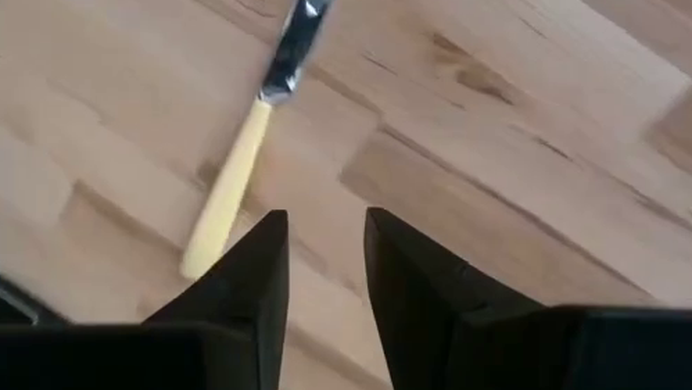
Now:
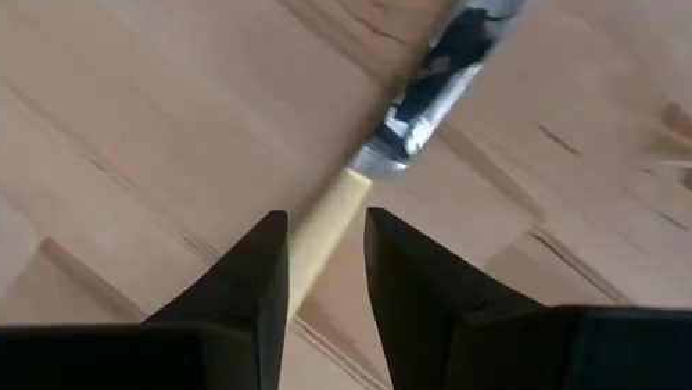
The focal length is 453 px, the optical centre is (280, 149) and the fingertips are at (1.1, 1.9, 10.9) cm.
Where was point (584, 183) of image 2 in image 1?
[402, 90]
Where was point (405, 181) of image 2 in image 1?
[292, 103]
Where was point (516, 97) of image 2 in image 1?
[348, 40]
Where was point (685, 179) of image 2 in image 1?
[459, 79]
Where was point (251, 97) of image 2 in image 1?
[190, 63]
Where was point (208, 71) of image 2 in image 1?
[162, 50]
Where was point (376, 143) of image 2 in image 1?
[269, 81]
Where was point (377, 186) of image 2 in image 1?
[276, 108]
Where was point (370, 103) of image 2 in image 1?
[263, 57]
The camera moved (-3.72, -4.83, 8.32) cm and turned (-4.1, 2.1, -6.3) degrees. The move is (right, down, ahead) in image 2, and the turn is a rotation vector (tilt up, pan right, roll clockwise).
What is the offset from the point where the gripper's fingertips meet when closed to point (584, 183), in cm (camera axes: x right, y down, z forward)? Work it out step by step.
Match in image 1: (402, 90)
Lens distortion: small
With the camera's turn undone = (402, 90) rotated by (4.1, -2.1, 6.3) degrees = (393, 70)
Disparity in x = 393 - 584 = -191 px
Pixels from centre = 393 - 280 = 113 px
Depth = (focal length * move right - pixels from centre * move ahead) / disparity = (453 * (-3.72) - 113 * 8.32) / (-191) = (-1685.16 - 940.16) / (-191) = -2625.32 / (-191) = 13.7 cm
Right of the camera: about 9.3 cm
Down from the camera: about 1.1 cm
From the fingertips = (right, down, depth) - fingertips = (9.3, 1.1, 13.7) - (1.1, 1.9, 10.9) = (8.2, -0.8, 2.8) cm
Between the fingers? no
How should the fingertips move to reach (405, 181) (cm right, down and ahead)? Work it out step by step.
Match in image 1: (292, 103)
Lens distortion: small
With the camera's turn undone = (292, 103) rotated by (4.1, -2.1, 6.3) degrees = (282, 71)
Disparity in x = 282 - 405 = -123 px
Pixels from centre = 282 - 280 = 2 px
Depth = (focal length * move right - pixels from centre * move ahead) / disparity = (453 * (-3.72) - 2 * 8.32) / (-123) = (-1685.16 - 16.64) / (-123) = -1701.8 / (-123) = 13.8 cm
Right of the camera = (x - centre x) * depth / focal length = (405 - 280) * 13.8 / 453 = 3.8 cm
Down from the camera = (y - centre y) * depth / focal length = (181 - 149) * 13.8 / 453 = 1.0 cm
From the fingertips = (right, down, depth) - fingertips = (3.8, 1.0, 13.8) - (1.1, 1.9, 10.9) = (2.7, -0.9, 2.9) cm
Between the fingers? no
